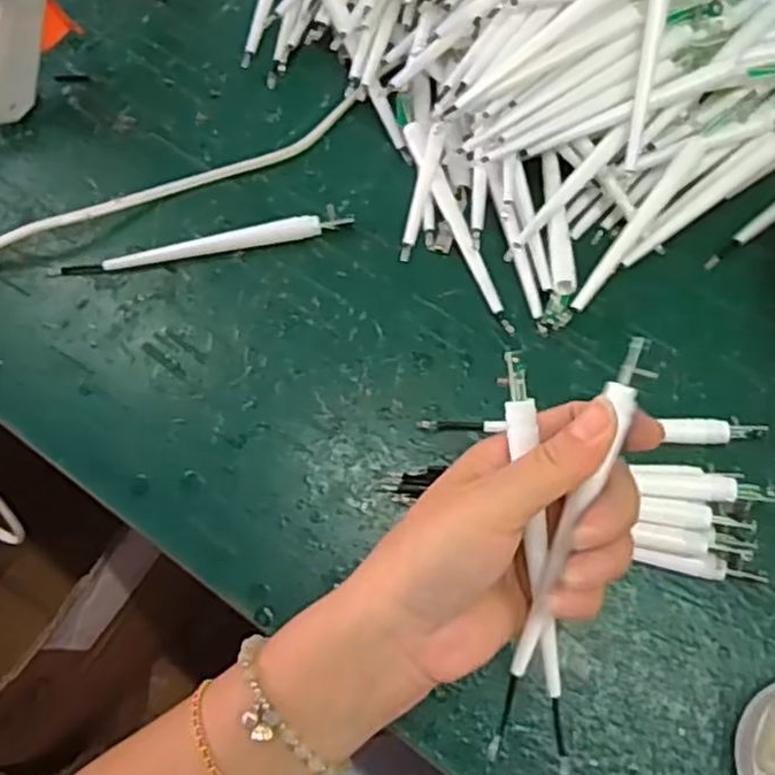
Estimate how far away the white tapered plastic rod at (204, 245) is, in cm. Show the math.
Endpoints: (60, 274), (352, 217)
Actual span: about 15.6 cm
Span in the image = sqrt((352 - 60)^2 + (274 - 217)^2) = 298 px
Focal length: about 770 px
Distance = focal length * actual span / span in the image = 770 * 15.6 / 298 = 40.3 cm
